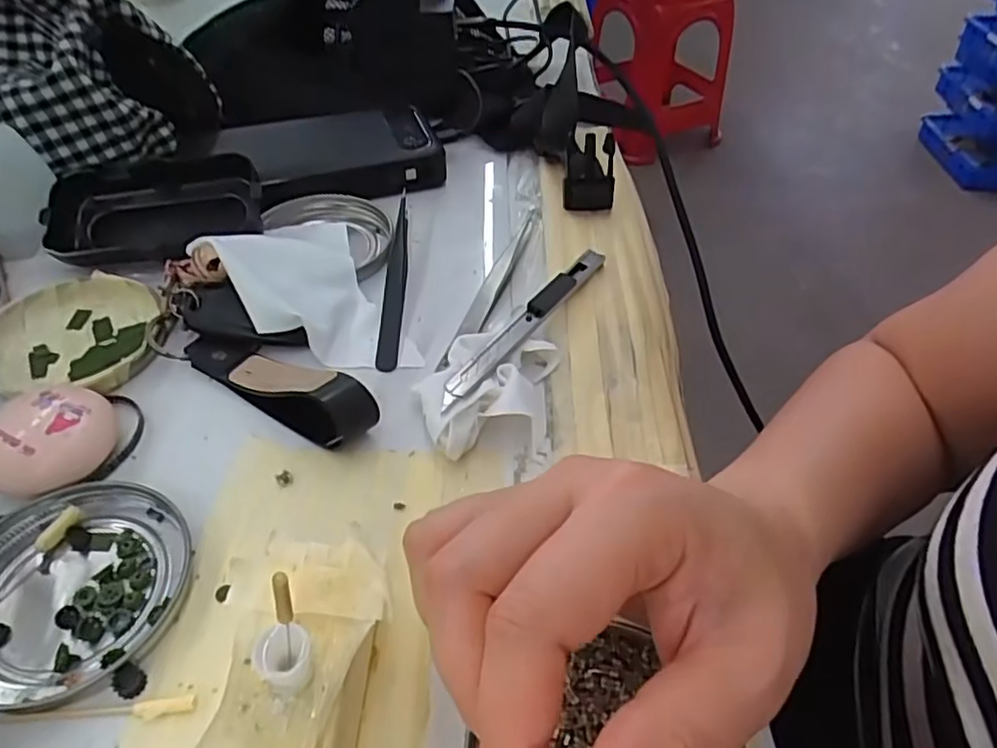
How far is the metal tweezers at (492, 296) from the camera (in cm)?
34.6
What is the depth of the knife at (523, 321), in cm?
31.1
